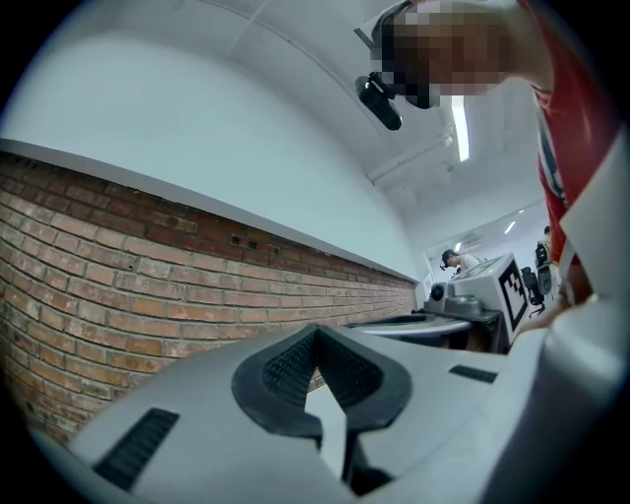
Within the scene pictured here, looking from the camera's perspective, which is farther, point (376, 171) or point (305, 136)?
point (376, 171)

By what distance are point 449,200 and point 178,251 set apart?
422.2 centimetres

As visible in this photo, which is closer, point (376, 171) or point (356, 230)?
point (356, 230)

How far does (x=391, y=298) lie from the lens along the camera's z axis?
1557 millimetres

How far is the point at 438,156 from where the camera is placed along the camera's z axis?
1844 mm

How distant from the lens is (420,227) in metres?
2.906

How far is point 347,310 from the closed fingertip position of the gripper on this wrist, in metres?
0.921

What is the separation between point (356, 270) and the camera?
3.868 feet

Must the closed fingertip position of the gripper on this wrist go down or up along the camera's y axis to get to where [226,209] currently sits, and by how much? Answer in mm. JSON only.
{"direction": "up", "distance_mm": 210}

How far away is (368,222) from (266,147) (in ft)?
3.495

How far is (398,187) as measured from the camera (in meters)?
2.558

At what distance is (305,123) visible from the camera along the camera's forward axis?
1.149 m

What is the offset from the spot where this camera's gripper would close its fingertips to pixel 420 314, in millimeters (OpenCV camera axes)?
(108, 14, 26)

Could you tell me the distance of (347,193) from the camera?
1.227 meters

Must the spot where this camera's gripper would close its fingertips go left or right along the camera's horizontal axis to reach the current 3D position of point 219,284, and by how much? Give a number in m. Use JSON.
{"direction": "left", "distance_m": 0.353}

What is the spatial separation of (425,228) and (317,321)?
3344 mm

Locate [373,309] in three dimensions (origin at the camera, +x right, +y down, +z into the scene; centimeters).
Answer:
(50.8, 48.7, 118.9)

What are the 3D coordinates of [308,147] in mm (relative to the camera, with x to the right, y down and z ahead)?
(-47, -826, 1012)

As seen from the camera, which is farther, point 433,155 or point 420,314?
point 433,155

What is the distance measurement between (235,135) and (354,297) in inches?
47.86

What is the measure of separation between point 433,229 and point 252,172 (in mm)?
3590

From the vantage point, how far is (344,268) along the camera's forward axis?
1057 millimetres

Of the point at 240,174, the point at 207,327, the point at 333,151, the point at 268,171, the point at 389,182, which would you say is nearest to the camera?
the point at 207,327

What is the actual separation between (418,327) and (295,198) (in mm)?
724

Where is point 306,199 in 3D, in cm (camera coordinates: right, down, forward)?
(-4.3, -29.0, 76.9)

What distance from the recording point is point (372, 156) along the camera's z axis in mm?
1989

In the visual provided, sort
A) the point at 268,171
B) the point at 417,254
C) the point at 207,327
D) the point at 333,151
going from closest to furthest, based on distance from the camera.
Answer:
the point at 207,327 < the point at 268,171 < the point at 333,151 < the point at 417,254
